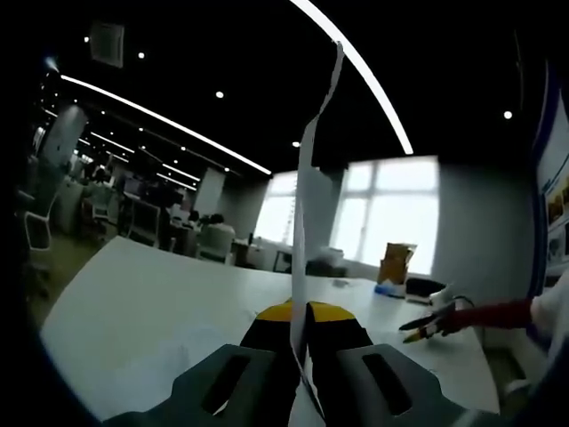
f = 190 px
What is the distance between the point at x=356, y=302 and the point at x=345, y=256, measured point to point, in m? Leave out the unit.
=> 2.19
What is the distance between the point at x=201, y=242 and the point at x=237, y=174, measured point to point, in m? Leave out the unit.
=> 3.88
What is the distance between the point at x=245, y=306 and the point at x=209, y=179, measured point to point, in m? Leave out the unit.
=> 5.58
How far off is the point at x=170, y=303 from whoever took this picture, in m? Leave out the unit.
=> 0.30
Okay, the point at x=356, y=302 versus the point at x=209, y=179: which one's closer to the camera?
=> point at x=356, y=302
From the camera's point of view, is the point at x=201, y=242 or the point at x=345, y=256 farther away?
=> point at x=345, y=256
